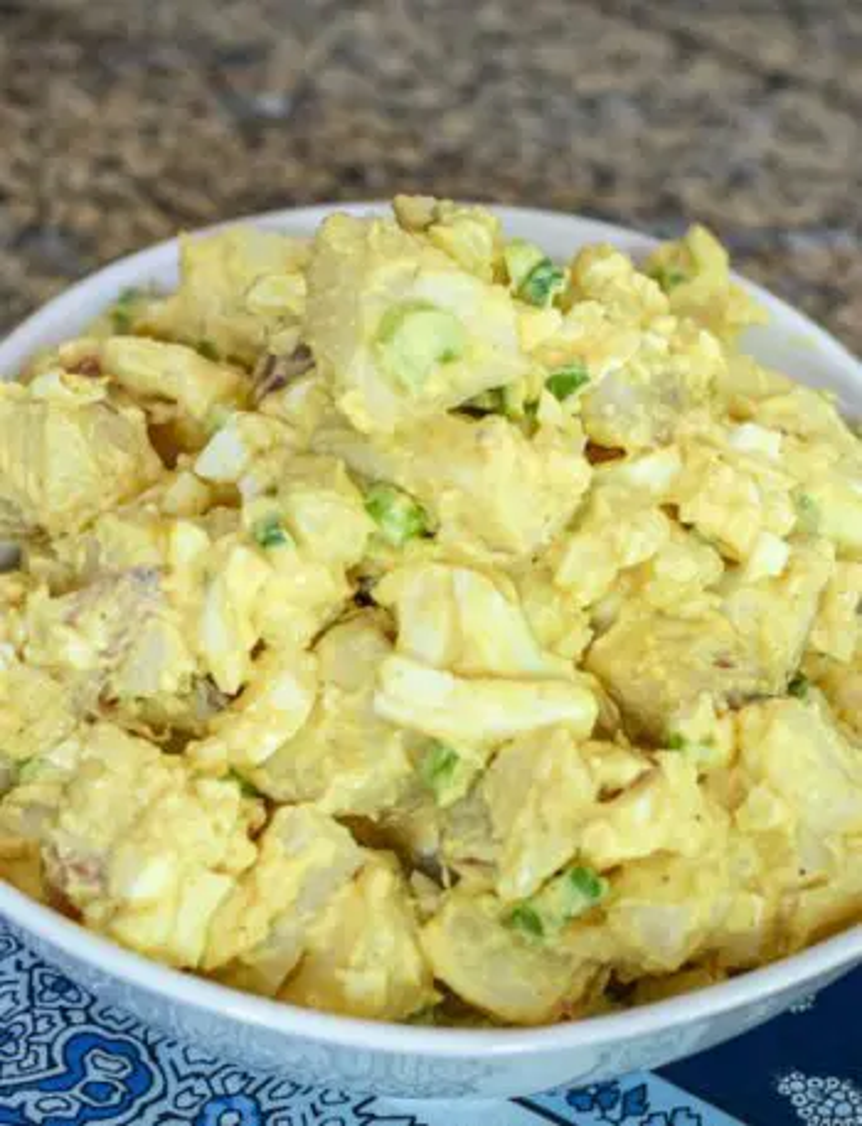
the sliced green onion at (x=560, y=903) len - 1.6 cm
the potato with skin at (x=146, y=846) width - 3.3 cm
